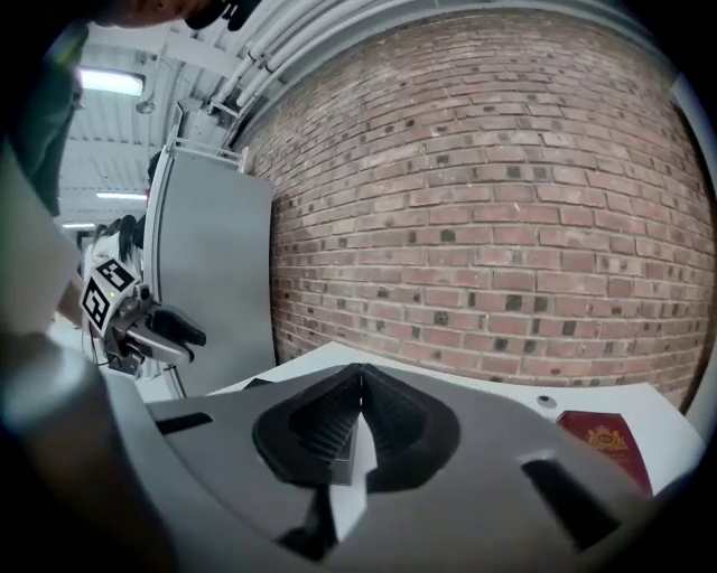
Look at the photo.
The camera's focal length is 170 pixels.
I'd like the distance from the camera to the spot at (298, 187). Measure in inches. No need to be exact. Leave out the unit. 30
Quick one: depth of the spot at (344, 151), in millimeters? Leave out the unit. 594
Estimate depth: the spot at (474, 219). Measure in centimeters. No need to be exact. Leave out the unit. 39
